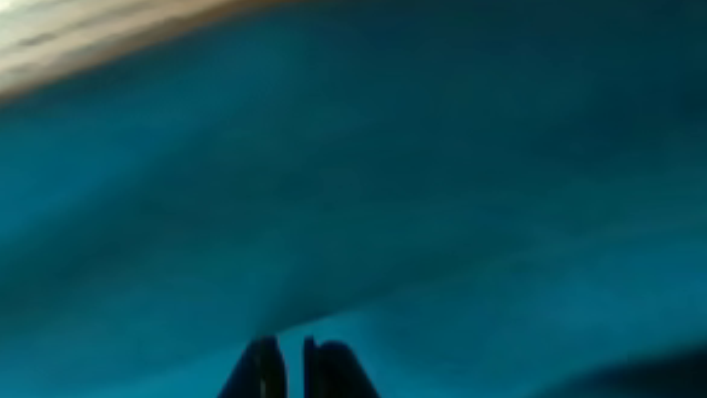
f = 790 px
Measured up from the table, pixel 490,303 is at 0 centimeters.
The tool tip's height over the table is 3 centimeters.
